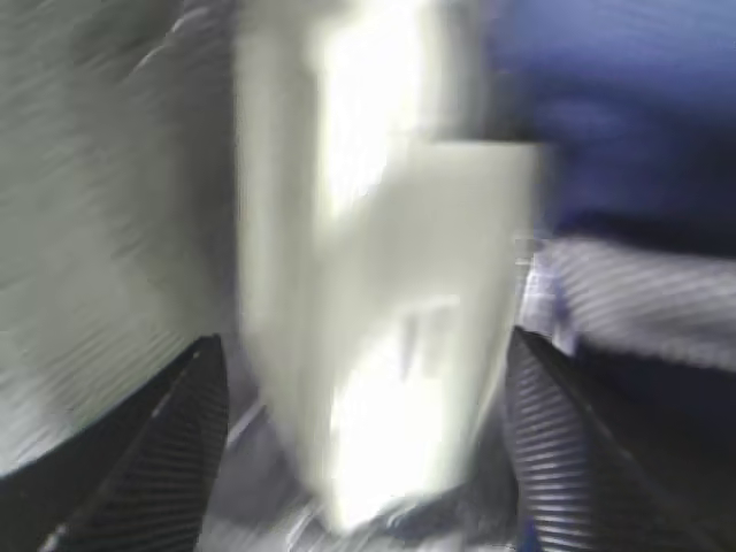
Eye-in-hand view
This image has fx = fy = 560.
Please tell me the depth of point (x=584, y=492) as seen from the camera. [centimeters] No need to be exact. 8 centimeters
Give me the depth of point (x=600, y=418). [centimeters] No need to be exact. 8 centimeters
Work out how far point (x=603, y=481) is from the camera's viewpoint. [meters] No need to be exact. 0.07 meters
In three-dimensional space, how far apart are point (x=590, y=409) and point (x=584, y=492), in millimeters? 13 millimeters
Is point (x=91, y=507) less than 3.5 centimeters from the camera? no
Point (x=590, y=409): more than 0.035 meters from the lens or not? yes
